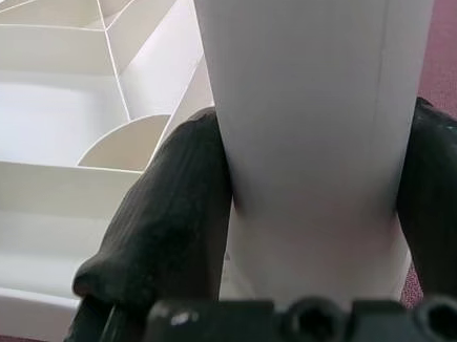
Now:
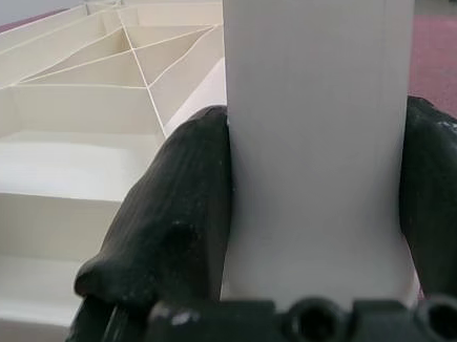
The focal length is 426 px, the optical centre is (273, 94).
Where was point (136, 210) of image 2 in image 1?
on the gripper
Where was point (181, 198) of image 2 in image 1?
on the gripper
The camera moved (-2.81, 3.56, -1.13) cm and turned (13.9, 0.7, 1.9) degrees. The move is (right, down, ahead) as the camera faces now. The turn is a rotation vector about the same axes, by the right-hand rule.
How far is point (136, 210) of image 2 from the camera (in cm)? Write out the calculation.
Same point in image 1: it moves with the camera, so can't triangulate
Depth by eye: about 6.1 cm
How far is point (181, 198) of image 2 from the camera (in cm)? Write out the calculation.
Same point in image 1: it moves with the camera, so can't triangulate
Depth by eye: about 6.2 cm
